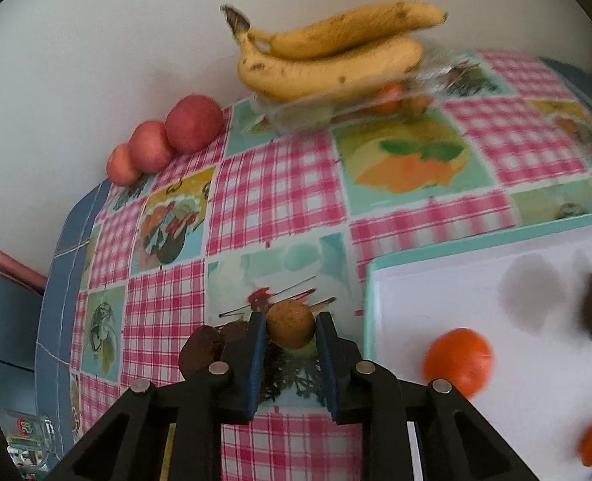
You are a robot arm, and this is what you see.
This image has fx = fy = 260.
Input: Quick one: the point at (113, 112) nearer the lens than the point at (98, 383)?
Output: nope
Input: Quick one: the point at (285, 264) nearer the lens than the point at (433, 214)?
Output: nope
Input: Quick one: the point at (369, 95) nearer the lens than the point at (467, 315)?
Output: nope
